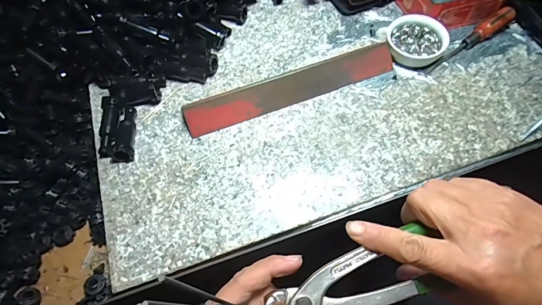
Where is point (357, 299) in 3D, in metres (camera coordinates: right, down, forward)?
(0.057, 0.098, 0.223)

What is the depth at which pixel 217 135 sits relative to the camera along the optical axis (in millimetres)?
386

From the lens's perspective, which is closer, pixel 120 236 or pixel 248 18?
pixel 120 236

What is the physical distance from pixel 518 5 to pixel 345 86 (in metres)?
0.261

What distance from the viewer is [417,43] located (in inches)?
17.20

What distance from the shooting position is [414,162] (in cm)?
36.2

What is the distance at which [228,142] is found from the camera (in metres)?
0.381

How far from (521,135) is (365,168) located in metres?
0.179

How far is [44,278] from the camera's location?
33.7 centimetres

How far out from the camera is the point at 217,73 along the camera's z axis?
43.7cm

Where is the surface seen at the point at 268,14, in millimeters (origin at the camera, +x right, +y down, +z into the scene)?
(-3, -200, 492)

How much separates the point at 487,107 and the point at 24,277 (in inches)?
20.61

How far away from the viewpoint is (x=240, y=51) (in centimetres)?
45.4

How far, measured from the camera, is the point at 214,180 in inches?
14.06

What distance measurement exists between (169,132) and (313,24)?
0.833ft

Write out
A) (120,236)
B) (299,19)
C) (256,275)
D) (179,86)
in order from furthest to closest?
(299,19) → (179,86) → (120,236) → (256,275)

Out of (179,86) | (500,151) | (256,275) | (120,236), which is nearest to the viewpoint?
(256,275)

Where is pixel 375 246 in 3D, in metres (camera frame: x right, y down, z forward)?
(0.069, 0.062, 0.223)

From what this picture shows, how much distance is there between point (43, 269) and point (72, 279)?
0.034 m

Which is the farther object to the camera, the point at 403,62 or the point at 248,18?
the point at 248,18

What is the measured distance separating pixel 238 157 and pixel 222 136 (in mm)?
34

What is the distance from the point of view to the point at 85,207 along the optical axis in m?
0.359

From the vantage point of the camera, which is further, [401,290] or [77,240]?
[77,240]
